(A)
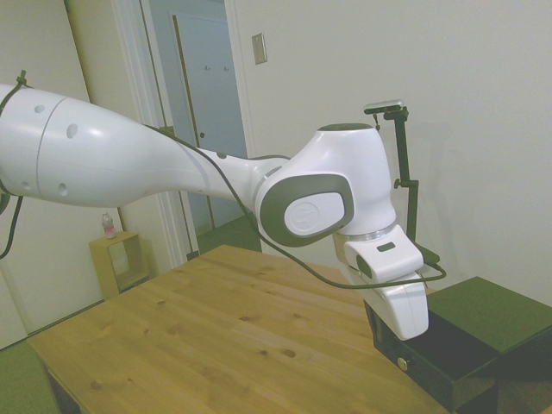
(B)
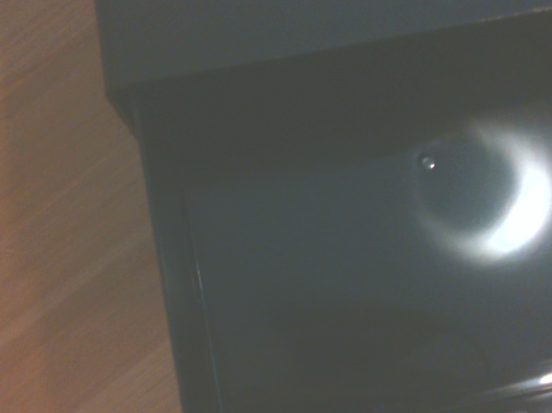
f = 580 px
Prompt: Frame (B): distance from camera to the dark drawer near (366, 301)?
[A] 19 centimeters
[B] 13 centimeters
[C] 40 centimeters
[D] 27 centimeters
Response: [D]

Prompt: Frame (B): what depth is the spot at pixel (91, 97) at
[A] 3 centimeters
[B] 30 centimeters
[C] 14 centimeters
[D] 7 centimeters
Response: [B]

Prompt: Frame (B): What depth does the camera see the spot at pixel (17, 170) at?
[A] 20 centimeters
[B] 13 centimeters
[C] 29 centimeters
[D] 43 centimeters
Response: [C]

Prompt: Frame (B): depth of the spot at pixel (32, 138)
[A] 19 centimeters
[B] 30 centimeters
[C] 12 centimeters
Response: [B]

